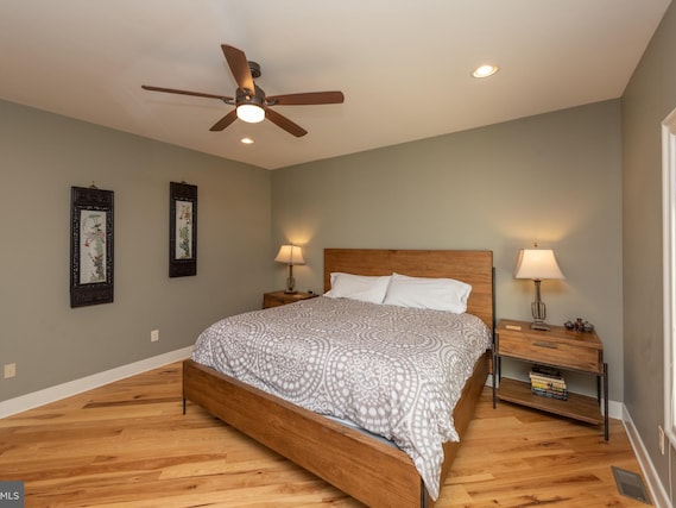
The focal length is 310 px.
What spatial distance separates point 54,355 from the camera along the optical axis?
269cm

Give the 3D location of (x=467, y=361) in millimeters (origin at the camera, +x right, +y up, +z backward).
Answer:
(866, -721, -2171)

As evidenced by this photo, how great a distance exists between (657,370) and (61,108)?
181 inches

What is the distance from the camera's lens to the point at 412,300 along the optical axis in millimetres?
3144

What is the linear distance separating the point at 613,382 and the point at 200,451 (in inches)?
126

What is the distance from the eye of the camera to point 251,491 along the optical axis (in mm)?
1755

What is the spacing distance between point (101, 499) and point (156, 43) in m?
2.58

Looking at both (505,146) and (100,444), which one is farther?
(505,146)

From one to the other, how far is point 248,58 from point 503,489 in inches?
116

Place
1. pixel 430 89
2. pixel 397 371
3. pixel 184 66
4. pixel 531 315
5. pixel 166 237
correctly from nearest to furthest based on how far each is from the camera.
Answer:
pixel 397 371, pixel 184 66, pixel 430 89, pixel 531 315, pixel 166 237

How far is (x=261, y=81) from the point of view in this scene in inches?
87.0

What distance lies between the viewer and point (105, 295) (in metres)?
3.00

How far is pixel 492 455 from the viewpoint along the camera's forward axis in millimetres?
2118

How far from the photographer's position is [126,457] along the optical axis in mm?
1991

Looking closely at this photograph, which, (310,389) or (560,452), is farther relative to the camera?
(560,452)

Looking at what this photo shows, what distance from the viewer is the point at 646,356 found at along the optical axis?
2.00 m

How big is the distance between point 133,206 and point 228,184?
1.28 meters

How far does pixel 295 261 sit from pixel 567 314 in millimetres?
2982

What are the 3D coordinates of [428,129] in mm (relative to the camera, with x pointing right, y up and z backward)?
(900, 1260, -3225)

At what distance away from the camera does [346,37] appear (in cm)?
178

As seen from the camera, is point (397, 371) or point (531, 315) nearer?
point (397, 371)

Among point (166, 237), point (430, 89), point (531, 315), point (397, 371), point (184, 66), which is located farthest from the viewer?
point (166, 237)

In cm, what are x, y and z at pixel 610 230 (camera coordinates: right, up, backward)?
(217, 19, -265)
